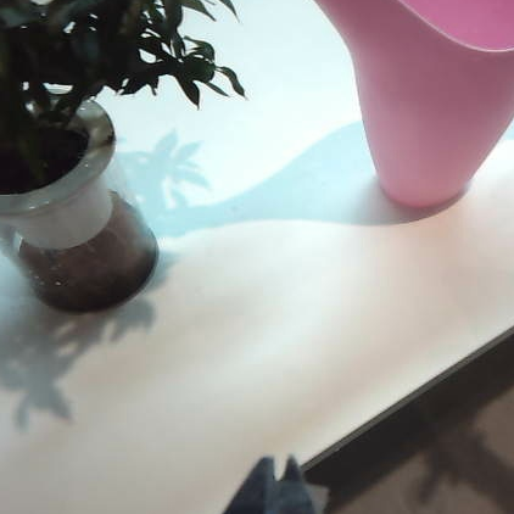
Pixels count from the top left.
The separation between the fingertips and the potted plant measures 28.9 cm.
